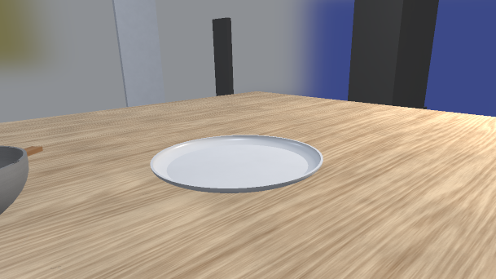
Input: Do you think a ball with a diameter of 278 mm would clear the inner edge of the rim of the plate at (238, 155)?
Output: No
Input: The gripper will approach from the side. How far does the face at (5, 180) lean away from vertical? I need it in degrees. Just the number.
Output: 8
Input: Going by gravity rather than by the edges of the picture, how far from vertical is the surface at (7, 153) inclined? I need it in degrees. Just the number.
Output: 4
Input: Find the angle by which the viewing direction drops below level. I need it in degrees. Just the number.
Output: 15
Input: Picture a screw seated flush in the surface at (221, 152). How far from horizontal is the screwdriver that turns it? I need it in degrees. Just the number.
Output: 90
